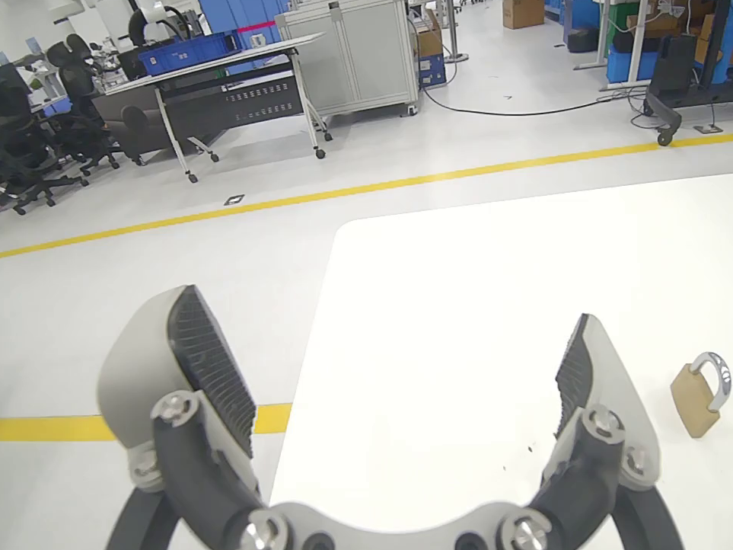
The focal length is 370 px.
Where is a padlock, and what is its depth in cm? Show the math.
Pixel: (699, 395)
Opposite edges: (680, 371), (719, 410)
Apparent size = √((719 − 680)² + (410 − 371)²) = 55 px
True size ≈ 3.7 cm
Depth = focal length × true size ÷ apparent size = 370 × 3.7 ÷ 55 = 24.9 cm
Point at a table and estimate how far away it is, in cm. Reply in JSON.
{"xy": [463, 277], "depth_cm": 41.9}
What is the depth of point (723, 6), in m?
1.75
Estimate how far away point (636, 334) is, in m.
0.33
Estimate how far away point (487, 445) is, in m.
0.28
